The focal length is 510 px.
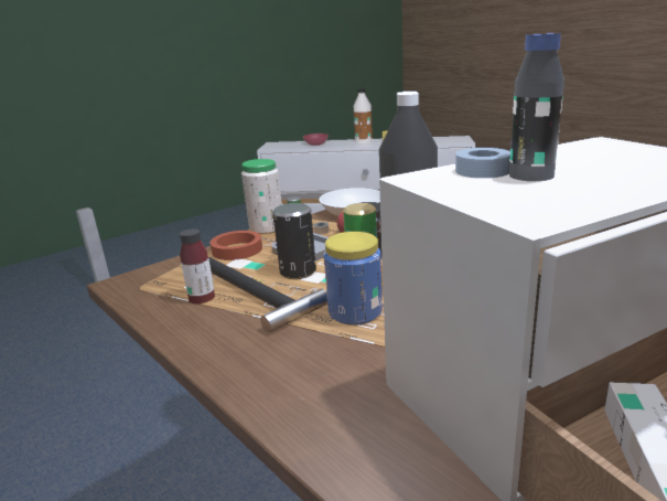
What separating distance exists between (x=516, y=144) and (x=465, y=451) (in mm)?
301

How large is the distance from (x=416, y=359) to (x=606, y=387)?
0.676 ft

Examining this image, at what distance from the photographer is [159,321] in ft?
2.644

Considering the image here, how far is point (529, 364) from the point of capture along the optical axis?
397 millimetres

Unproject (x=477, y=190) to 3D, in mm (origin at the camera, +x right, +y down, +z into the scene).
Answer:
(134, -56, 464)

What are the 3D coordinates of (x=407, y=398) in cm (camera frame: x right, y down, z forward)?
(8.4, 16.8, 57.5)

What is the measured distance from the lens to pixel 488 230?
385 mm

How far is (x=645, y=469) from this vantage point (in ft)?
1.379

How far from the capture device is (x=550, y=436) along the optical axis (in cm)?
39.3

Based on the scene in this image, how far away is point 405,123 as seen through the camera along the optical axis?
0.720 metres

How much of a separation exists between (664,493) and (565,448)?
91 mm

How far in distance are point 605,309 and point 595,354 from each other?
41 millimetres

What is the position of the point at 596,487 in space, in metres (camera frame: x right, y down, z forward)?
(0.192, 0.173, 0.360)

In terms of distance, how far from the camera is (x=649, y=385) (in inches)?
19.73

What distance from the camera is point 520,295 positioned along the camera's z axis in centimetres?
36.8

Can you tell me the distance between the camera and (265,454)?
0.543 m

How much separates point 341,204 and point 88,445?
1.237 metres
